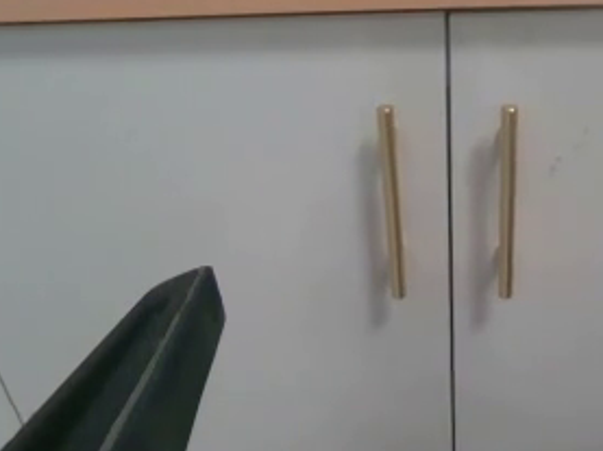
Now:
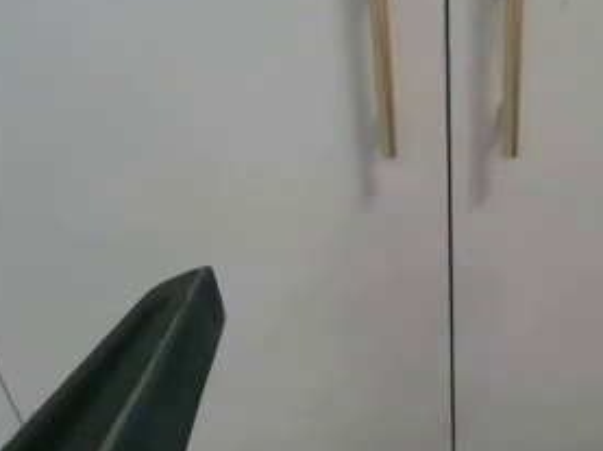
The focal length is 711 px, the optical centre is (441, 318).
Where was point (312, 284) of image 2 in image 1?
[328, 391]
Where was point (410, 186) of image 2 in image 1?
[416, 312]
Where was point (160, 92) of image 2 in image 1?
[195, 238]
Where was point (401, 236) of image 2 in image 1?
[408, 352]
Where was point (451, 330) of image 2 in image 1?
[453, 428]
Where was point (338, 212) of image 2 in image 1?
[352, 333]
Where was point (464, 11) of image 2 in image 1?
[465, 175]
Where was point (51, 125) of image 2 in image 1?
[97, 263]
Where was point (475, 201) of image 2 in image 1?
[475, 324]
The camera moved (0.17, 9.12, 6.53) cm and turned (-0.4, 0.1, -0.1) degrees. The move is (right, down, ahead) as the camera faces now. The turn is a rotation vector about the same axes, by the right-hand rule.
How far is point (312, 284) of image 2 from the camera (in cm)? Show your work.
Match in image 1: (328, 391)
Lens distortion: small
Without the rotation = (328, 391) rotated by (0.4, -0.1, 0.1) degrees = (327, 386)
Disparity in y = 386 - 284 = 102 px
Pixels from centre = 386 - 318 = 68 px
Depth = (focal length · move down - pixels from centre · move ahead) / disparity = (711 · 9.12 - 68 · 6.53) / 102 = (6484.32 - 444.04) / 102 = 6040.28 / 102 = 59.2 cm
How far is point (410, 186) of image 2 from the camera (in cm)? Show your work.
Match in image 1: (416, 312)
Lens distortion: small
Without the rotation = (416, 312) rotated by (0.4, -0.1, 0.1) degrees = (415, 307)
Disparity in y = 307 - 186 = 121 px
Pixels from centre = 307 - 318 = -11 px
Depth = (focal length · move down - pixels from centre · move ahead) / disparity = (711 · 9.12 - (-11) · 6.53) / 121 = (6484.32 - (-71.83)) / 121 = 6556.15 / 121 = 54.2 cm
